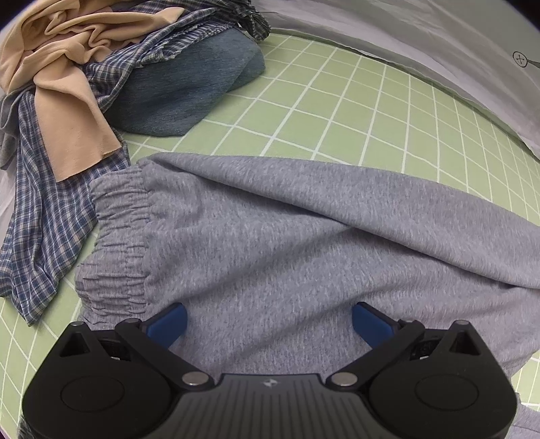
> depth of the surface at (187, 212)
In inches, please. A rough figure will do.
6
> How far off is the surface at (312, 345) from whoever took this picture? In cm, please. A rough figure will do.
13
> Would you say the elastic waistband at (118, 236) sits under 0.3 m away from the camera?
Yep.
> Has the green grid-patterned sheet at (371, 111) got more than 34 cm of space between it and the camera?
Nope.
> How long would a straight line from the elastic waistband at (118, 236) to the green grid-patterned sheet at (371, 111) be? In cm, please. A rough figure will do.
26
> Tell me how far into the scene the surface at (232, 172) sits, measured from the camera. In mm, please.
149
